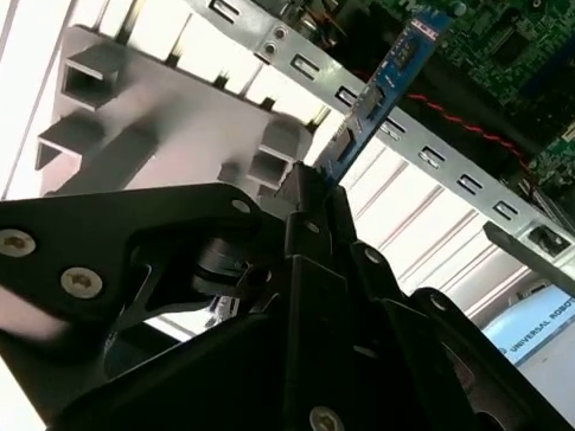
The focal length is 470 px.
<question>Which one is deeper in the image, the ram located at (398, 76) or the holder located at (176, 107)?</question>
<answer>holder</answer>
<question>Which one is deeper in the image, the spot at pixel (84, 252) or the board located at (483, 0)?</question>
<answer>board located at (483, 0)</answer>
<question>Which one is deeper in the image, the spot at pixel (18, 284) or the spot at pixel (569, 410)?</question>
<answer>spot at pixel (569, 410)</answer>
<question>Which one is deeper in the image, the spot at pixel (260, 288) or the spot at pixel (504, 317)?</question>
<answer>spot at pixel (504, 317)</answer>
